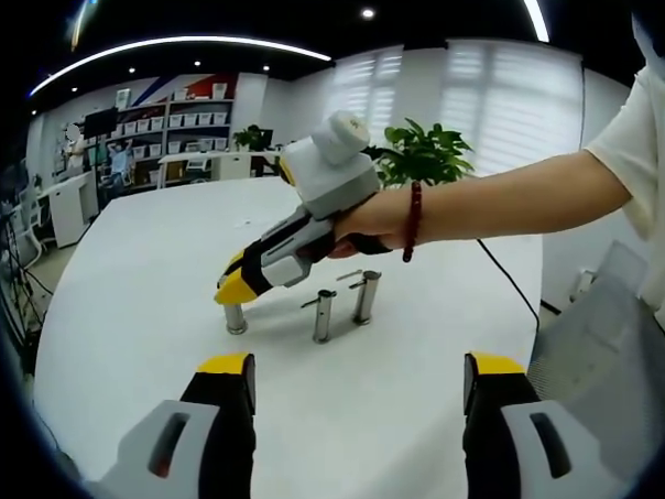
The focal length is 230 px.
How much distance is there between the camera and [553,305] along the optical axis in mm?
1428

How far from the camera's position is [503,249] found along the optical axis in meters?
0.593

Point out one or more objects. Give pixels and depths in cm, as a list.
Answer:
- potted plant (423, 155): 71.8 cm

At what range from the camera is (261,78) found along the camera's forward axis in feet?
13.932

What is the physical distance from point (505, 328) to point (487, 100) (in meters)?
2.595

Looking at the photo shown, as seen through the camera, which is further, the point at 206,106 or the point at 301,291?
the point at 206,106

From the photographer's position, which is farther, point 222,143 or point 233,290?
point 222,143

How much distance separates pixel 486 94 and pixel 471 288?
2.557 meters

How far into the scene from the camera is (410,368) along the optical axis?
213mm

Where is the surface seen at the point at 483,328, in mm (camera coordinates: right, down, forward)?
(217, 116, 271)

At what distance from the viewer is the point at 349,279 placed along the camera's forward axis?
0.362 m

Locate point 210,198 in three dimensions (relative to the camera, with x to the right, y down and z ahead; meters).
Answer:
(-0.407, -0.168, 0.686)

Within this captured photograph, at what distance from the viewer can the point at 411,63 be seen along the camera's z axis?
229.8 centimetres

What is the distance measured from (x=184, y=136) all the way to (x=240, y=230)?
16.602 feet

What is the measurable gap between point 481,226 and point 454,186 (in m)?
0.042

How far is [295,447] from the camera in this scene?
0.428ft

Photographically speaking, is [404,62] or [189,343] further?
[404,62]

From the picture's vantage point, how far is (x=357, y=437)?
0.468 ft
